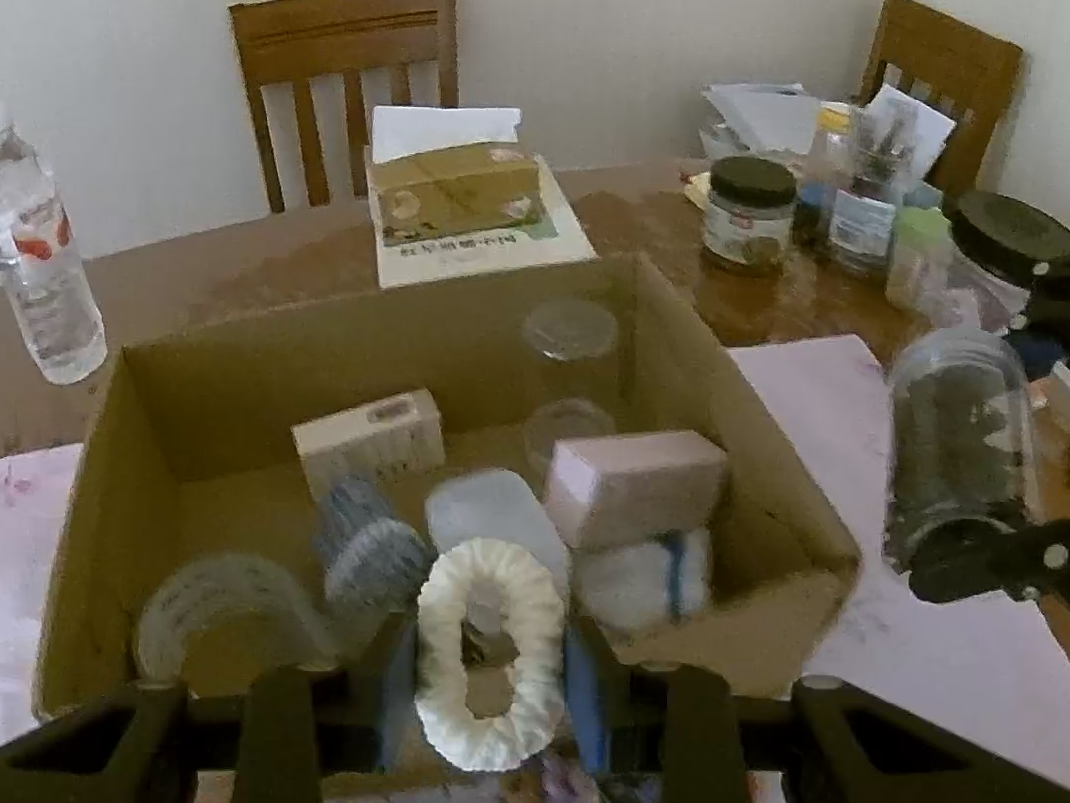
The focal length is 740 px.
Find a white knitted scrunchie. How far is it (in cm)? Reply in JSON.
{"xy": [469, 741], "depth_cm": 14.0}
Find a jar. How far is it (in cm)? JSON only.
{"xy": [751, 193], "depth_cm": 51.6}
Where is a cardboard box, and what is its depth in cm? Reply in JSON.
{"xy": [486, 184], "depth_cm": 55.3}
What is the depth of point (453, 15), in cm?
109.6
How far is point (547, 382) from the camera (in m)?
0.37
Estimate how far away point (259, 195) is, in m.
1.29
